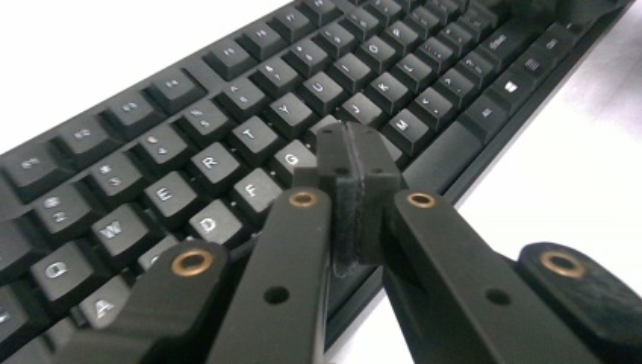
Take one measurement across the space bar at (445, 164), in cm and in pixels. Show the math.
Actual size ≈ 1.6 cm
Endpoints: (429, 148), (457, 176)
Size in pixels = √((457 − 429)² + (176 − 148)²) = 40 px
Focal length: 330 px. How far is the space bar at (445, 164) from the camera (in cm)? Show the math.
Depth = focal length × actual size ÷ size in pixels = 330 × 1.6 ÷ 40 = 13.2 cm
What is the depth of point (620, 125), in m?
0.18
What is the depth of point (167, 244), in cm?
10.6
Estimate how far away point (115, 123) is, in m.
0.13
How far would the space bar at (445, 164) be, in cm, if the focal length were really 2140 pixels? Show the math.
Depth = focal length × actual size ÷ size in pixels = 2140 × 1.6 ÷ 40 = 85.6 cm
